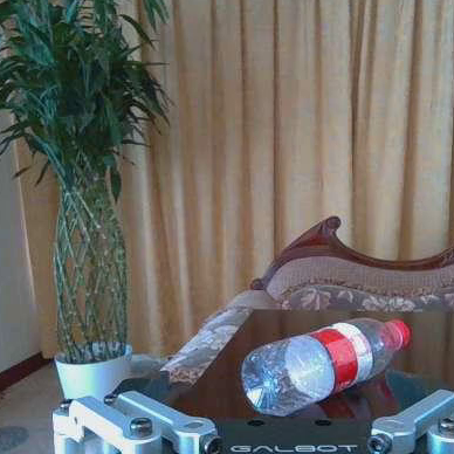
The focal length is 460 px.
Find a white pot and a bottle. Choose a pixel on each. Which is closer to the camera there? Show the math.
White pot: pixel (96, 378), depth: about 190.5 cm
Bottle: pixel (291, 372), depth: about 39.8 cm
Depths: 39.8 < 190.5
Closer: bottle
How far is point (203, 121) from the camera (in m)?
2.414
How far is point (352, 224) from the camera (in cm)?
234.4
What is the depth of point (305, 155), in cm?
236.9
